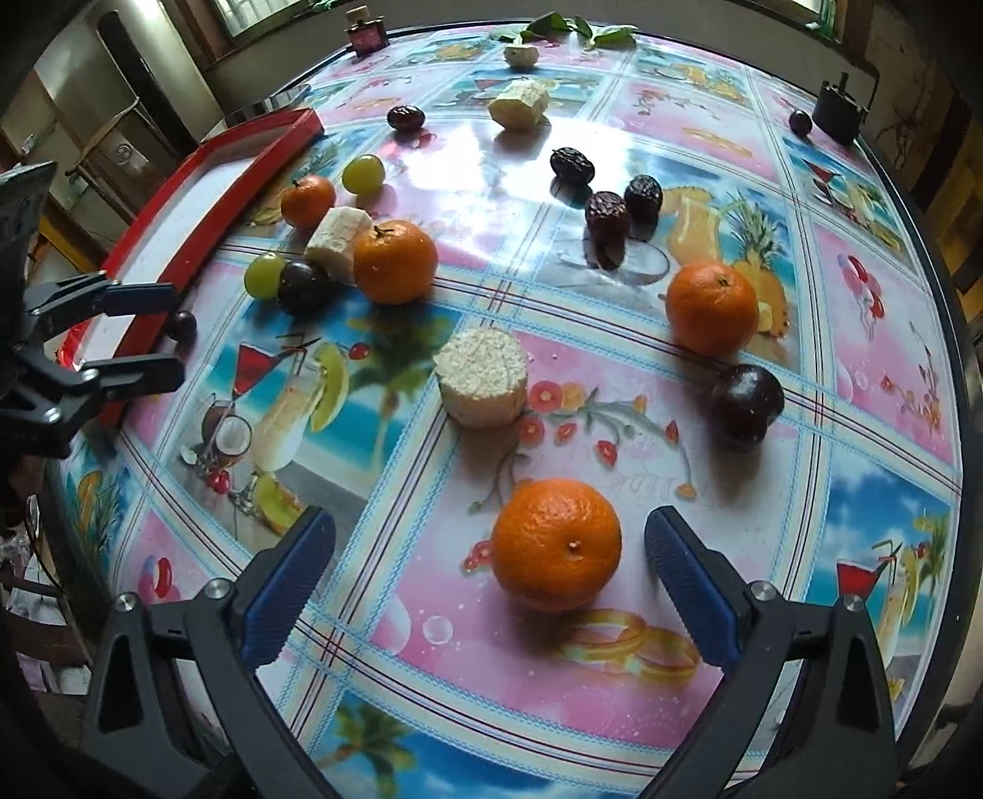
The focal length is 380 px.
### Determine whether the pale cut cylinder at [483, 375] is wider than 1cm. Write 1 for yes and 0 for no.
1

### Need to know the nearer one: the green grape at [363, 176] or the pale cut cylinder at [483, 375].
The pale cut cylinder.

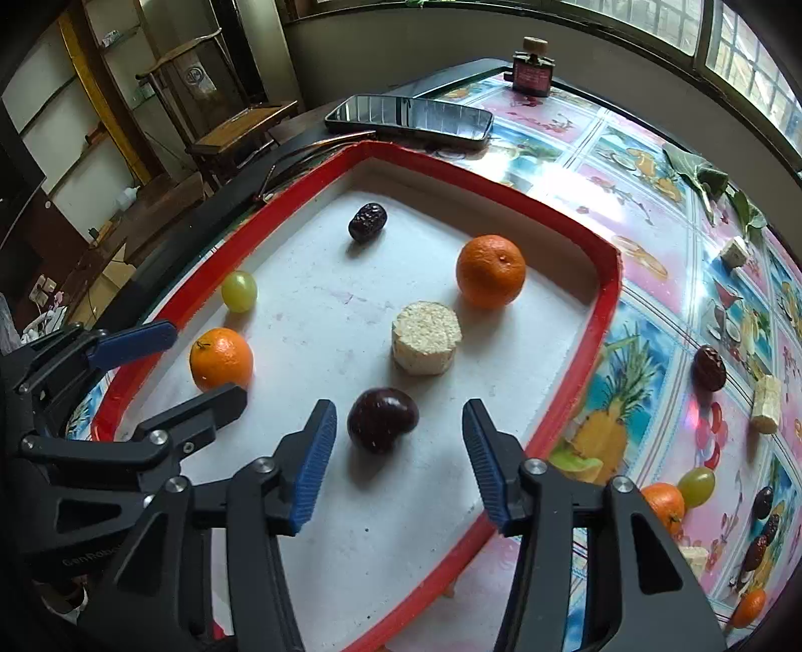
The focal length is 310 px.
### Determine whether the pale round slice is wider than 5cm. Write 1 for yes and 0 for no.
0

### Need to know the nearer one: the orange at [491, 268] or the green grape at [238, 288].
The orange.

